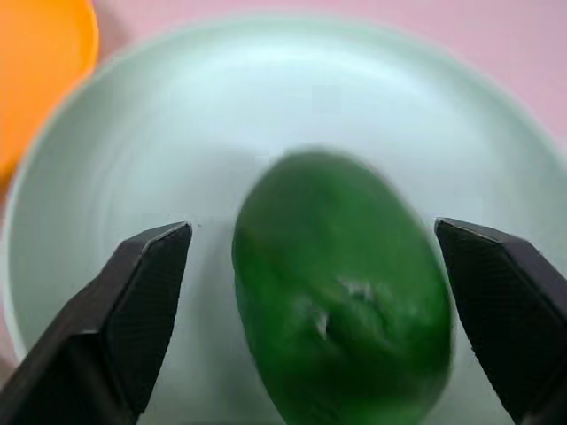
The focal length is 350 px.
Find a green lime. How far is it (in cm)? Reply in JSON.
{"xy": [341, 297], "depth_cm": 7.2}
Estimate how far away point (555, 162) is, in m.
0.139
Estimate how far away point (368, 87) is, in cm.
15.9
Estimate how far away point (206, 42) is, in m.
0.146
